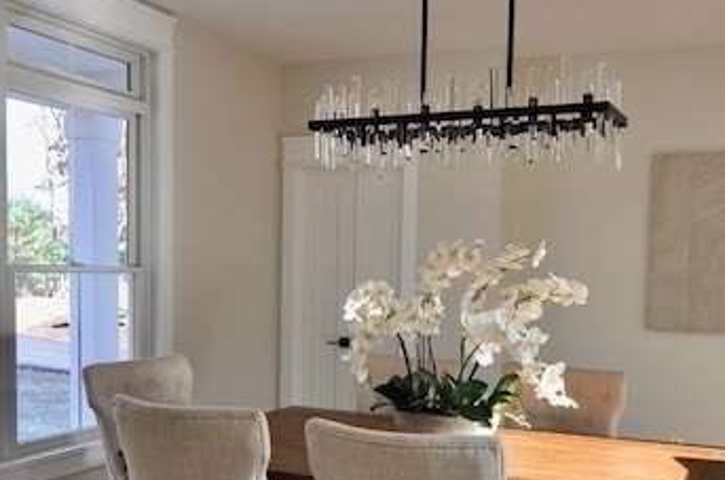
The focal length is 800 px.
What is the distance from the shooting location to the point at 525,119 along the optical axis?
2634 mm

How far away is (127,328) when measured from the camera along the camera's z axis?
4135mm

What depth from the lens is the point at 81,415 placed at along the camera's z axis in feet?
12.8

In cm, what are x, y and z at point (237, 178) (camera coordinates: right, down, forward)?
(-69, -34, 476)

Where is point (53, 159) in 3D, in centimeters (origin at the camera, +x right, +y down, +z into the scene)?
(-135, -34, 382)

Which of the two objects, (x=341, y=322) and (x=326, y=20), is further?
(x=341, y=322)

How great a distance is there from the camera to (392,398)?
259cm

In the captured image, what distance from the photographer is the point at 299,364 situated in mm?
5013

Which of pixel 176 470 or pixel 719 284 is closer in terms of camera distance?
pixel 176 470

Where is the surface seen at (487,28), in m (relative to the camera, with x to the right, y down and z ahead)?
(0.65, -1.08, 4.20)

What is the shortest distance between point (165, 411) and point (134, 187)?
224 cm

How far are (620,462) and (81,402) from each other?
2.58 m

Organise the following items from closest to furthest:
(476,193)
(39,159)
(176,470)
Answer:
1. (176,470)
2. (39,159)
3. (476,193)

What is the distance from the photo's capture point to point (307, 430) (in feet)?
6.42

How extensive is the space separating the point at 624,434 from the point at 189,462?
2.79 metres

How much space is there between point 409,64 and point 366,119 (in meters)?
1.99

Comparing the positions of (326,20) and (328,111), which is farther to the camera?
(326,20)

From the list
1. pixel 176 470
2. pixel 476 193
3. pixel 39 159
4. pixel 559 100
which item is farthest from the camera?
pixel 476 193

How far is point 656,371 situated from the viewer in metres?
4.16

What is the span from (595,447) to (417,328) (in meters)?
0.81

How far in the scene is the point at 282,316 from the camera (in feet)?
16.6

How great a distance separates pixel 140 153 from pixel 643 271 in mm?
2666

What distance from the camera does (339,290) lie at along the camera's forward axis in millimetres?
4963
